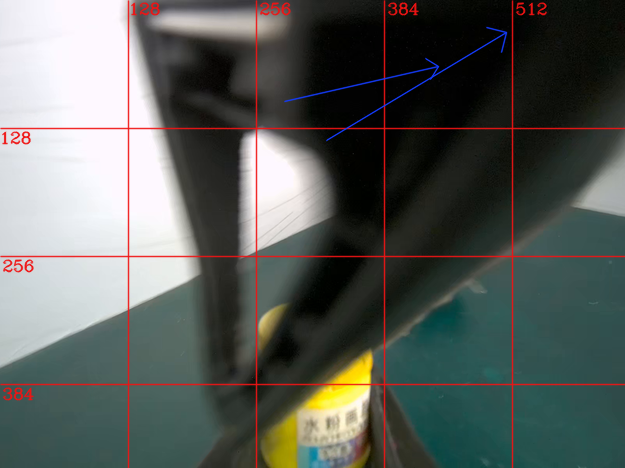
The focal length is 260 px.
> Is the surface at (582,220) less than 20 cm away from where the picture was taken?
No
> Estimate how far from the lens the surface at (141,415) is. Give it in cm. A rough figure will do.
26 cm
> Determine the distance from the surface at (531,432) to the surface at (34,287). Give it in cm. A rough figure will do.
55 cm
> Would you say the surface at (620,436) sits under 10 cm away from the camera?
No
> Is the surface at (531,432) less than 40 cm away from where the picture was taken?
Yes
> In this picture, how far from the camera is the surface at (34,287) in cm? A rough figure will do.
36 cm
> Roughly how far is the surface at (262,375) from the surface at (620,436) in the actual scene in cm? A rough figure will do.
26 cm
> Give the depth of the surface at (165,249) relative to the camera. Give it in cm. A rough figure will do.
43 cm
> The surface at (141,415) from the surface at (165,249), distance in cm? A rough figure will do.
23 cm
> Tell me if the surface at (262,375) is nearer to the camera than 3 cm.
No
